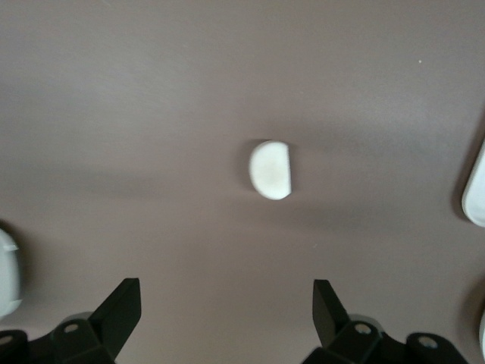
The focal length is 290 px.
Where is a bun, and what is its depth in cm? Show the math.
Position in the image: (270, 169)
Edges: (268, 141), (271, 199)
Size in pixels = √((271 - 268)² + (199 - 141)²) = 58 px
Real size ≈ 6.4 cm
Distance = focal length · real size / size in pixels = 290 · 6.4 / 58 = 32.0 cm
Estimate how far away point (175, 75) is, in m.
0.323
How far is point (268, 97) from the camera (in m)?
0.331
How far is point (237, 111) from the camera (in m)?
0.334
